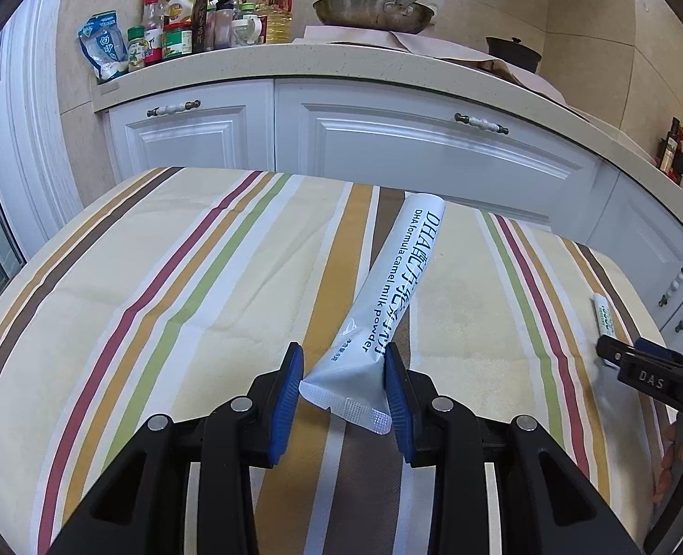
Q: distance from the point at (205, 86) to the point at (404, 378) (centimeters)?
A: Best guess: 54.9 cm.
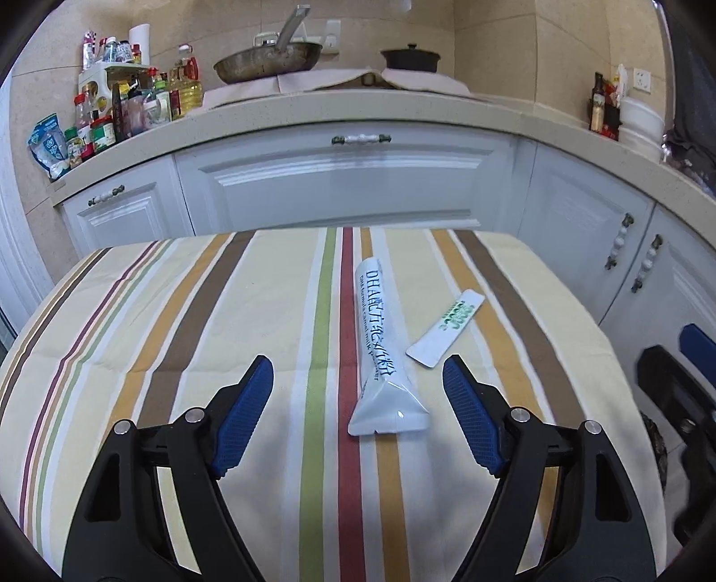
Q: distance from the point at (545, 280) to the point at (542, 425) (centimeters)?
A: Best guess: 24.6 cm.
